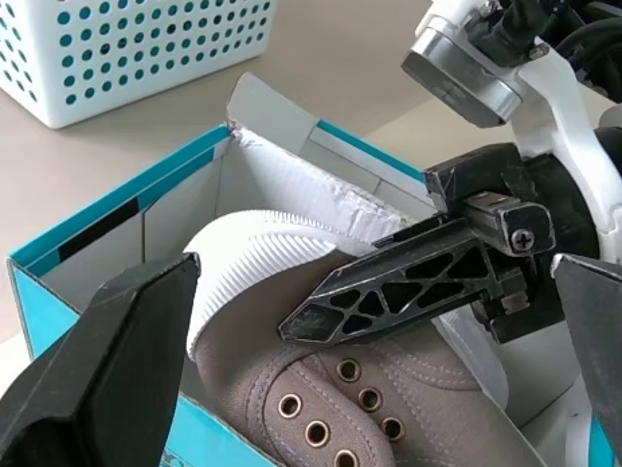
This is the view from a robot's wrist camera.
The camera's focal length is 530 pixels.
The actual distance between the spot at (493, 63) and the spot at (319, 298) is close to 3 inches.
The spot at (319, 298) sits 6 inches from the camera.
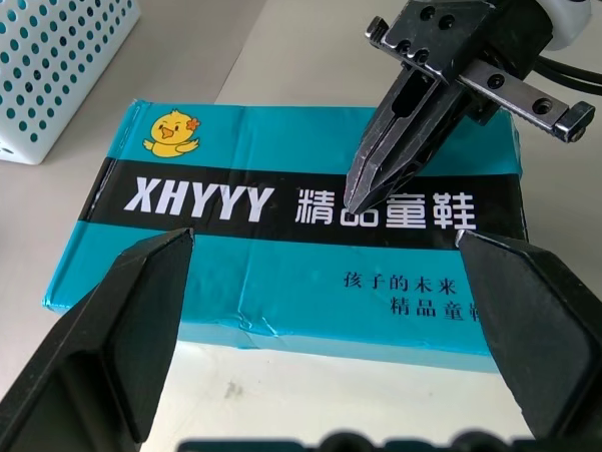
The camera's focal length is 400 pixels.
The actual distance between the spot at (506, 255) and the spot at (403, 218) is close to 5 inches.
The spot at (403, 218) sits 8 inches from the camera.
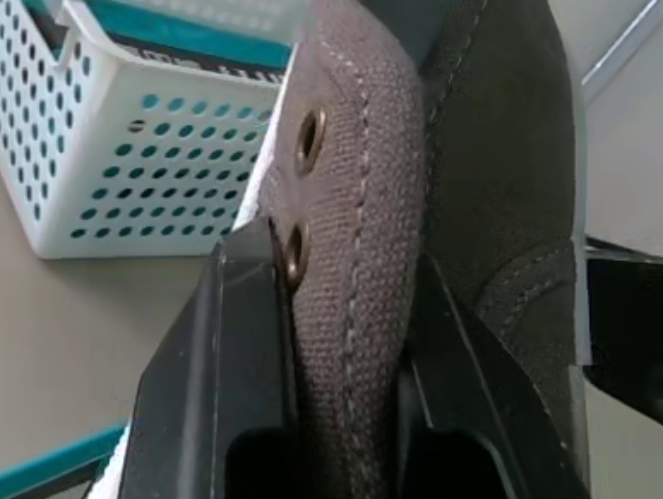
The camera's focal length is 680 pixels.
The actual distance between the spot at (545, 184) and the spot at (334, 347) is close to 2 inches.
The spot at (100, 74) sits 11 inches from the camera.
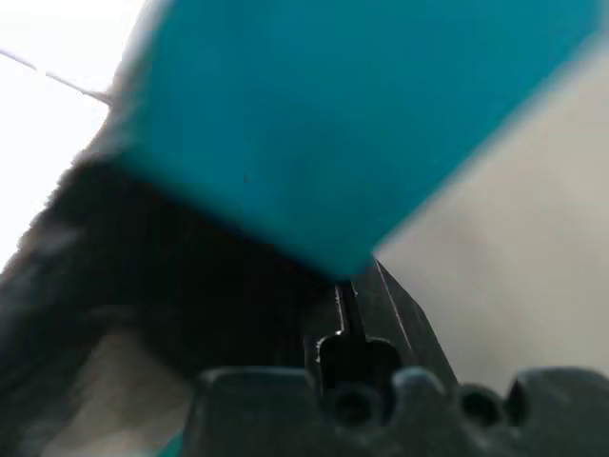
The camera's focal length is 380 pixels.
The actual distance between the spot at (309, 367) and the spot at (193, 111) is close to 2 inches.
